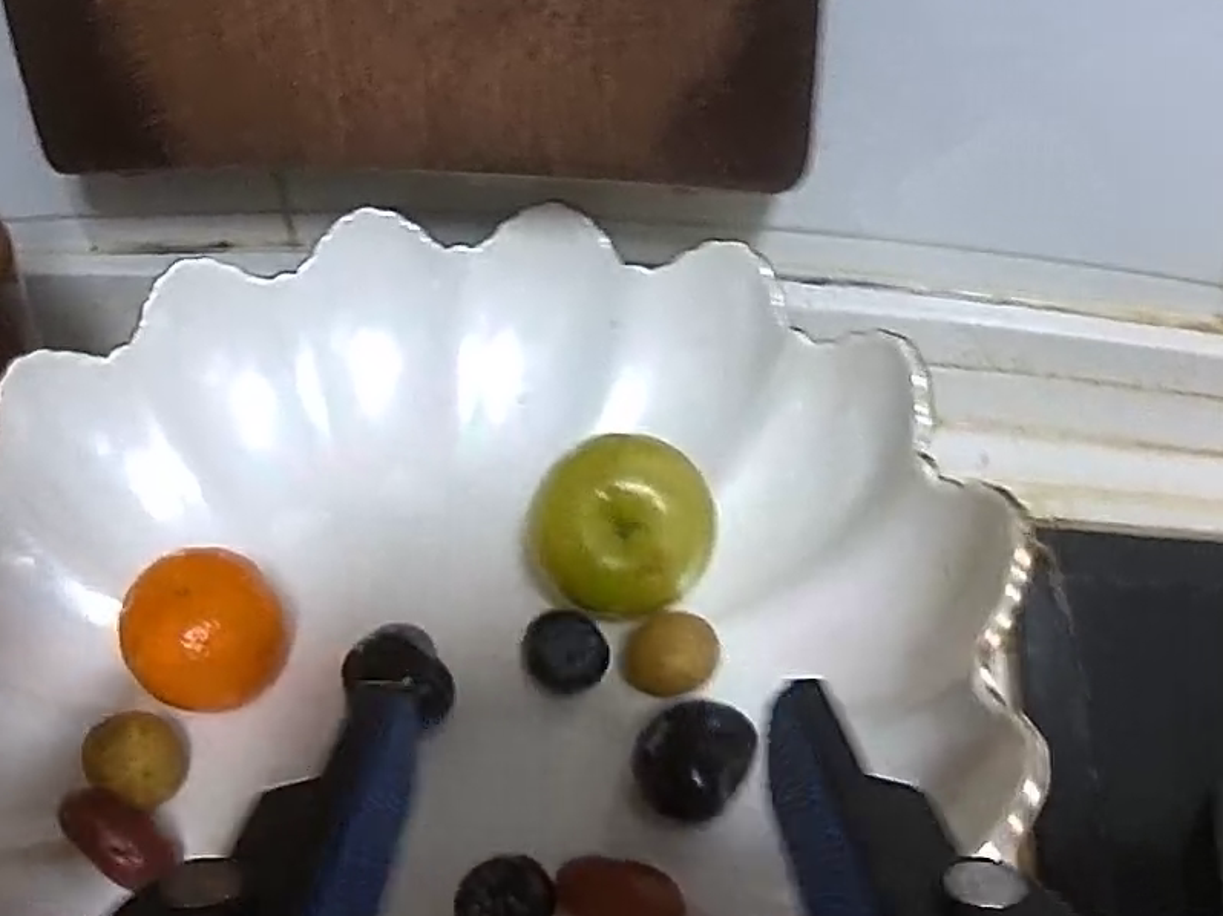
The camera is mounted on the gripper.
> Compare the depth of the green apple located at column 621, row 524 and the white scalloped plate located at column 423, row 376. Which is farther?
the white scalloped plate
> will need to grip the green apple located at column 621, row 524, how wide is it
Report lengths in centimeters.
4.6 centimeters
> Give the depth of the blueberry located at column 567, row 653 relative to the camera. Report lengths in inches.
9.1 inches
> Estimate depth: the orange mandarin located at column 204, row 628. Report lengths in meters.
0.219 meters
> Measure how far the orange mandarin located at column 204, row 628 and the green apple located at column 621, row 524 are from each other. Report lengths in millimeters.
107 millimeters
